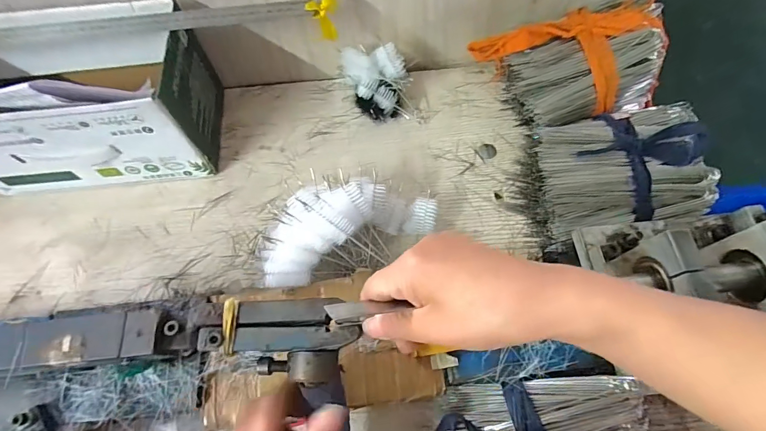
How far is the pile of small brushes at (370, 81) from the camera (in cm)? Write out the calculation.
Edge pixels: (384, 44), (384, 121)
Physical size ≈ 10.1 cm
Size in pixels = 121 - 44 = 77 px
Focal length ≈ 380 px
Distance from the camera = focal length · physical size / size in pixels = 380 · 10.1 / 77 = 49.8 cm
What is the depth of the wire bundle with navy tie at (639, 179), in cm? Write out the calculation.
Edge pixels: (544, 198), (719, 170)
Physical size ≈ 18.5 cm
Size in pixels = √((719 - 544)² + (198 - 170)²) = 177 px
Distance from the camera = focal length · physical size / size in pixels = 380 · 18.5 / 177 = 39.7 cm
